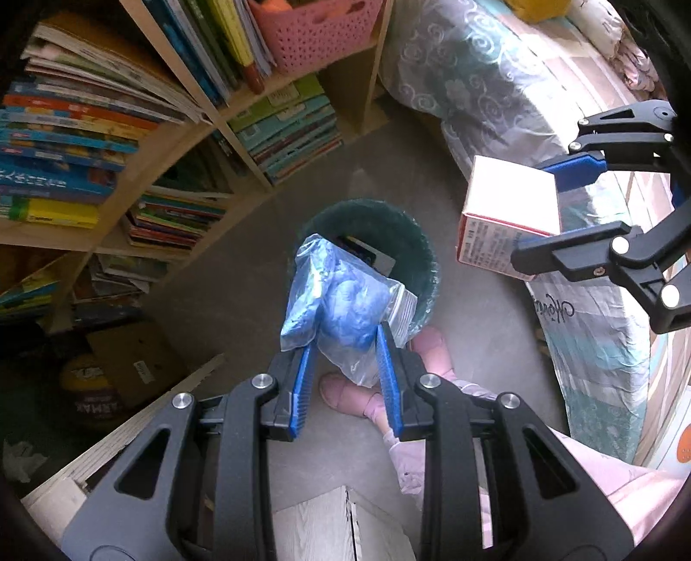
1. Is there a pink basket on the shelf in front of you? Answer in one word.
Yes
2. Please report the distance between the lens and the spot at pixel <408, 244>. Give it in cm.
Depth: 47.6 cm.
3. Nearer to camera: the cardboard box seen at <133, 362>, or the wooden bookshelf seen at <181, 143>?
Looks like the wooden bookshelf.
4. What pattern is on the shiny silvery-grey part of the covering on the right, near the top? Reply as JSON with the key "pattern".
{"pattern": "white swirls"}
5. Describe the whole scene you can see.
Looking down at a grey floor, I see a round dark green bin, with a clear plastic bag holding something blue held above it between two gripper fingers, and a second gripper at the right holding a small white and red box. Wooden shelves full of books and a pink basket are at the upper left, and a patterned covering in silvery grey, teal and pink is on the right. Someone in pink shoes and light pink trousers is standing below.
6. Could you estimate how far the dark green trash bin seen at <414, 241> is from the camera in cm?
Maybe 44.9 cm.
